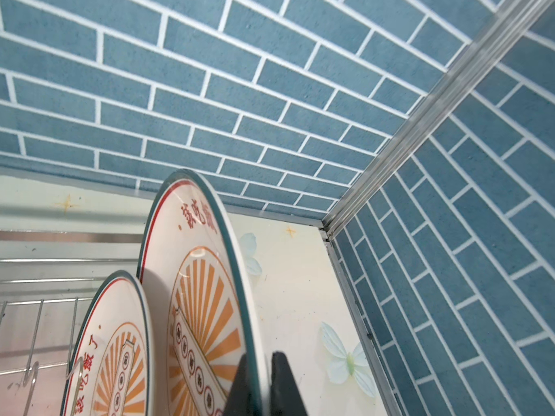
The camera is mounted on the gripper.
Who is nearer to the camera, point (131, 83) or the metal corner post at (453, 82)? Point (131, 83)
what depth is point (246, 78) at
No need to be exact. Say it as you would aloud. Thirty-eight centimetres
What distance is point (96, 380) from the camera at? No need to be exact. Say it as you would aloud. Twenty-one centimetres
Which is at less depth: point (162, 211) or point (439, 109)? Point (162, 211)
